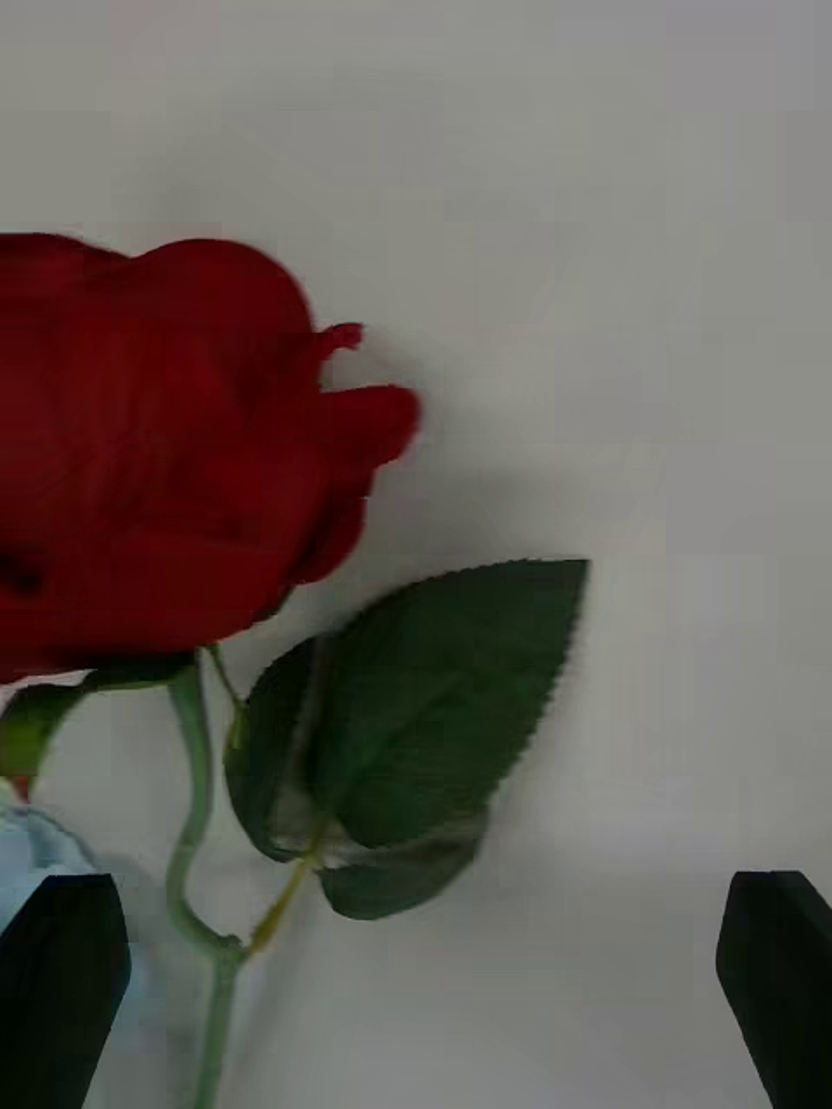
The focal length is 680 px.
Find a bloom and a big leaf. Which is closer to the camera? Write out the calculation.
Bloom: at (174, 444), depth: about 8.8 cm
Big leaf: at (389, 687), depth: about 13.4 cm
Comparison: 8.8 < 13.4
Closer: bloom
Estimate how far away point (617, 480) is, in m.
0.137
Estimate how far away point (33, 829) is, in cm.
17.1
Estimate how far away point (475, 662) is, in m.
0.134
